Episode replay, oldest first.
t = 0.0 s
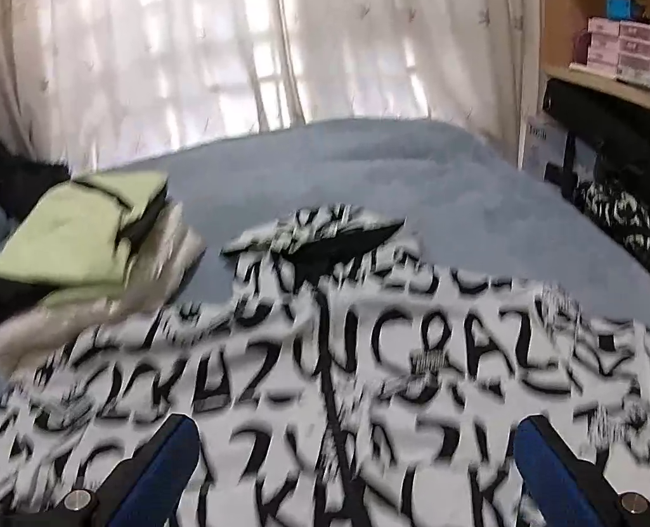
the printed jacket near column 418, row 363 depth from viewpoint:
16 in
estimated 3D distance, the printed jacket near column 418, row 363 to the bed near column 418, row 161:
24 in
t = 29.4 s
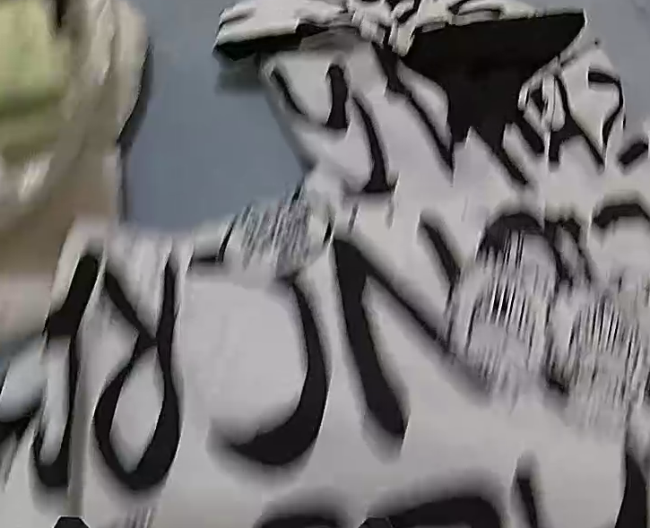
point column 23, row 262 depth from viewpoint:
9 in
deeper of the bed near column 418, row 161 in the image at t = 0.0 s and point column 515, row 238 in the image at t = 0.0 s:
The bed near column 418, row 161 in the image at t = 0.0 s
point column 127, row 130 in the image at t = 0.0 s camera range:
49 in
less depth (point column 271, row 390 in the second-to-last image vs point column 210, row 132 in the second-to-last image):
Point column 271, row 390 in the second-to-last image
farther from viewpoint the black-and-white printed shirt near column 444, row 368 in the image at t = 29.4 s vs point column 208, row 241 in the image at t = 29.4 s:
Point column 208, row 241 in the image at t = 29.4 s
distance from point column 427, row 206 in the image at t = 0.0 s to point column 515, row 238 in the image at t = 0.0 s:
7 in
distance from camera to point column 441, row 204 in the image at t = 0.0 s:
28 in
